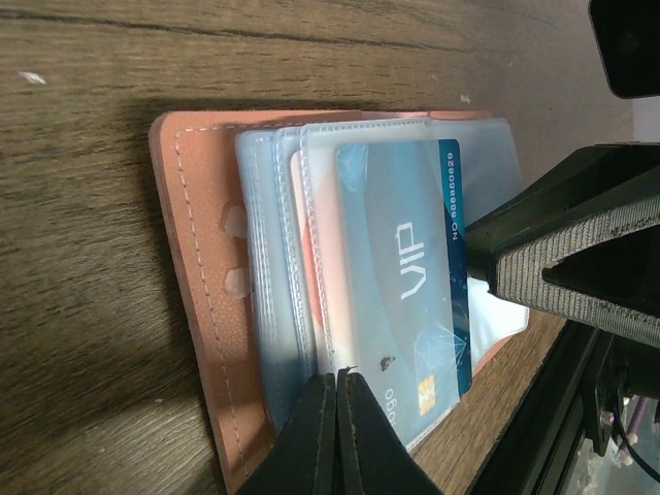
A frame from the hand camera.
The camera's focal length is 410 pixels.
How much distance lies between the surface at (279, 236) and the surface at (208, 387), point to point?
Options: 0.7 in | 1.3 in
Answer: 1.3 in
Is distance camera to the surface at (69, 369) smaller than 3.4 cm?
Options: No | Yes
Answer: No
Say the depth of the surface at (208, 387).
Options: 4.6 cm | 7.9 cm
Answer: 7.9 cm
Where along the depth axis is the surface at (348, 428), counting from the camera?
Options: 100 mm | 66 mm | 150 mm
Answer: 66 mm
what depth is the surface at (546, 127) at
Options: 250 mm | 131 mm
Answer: 250 mm
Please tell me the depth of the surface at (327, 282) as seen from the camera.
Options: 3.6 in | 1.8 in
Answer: 3.6 in
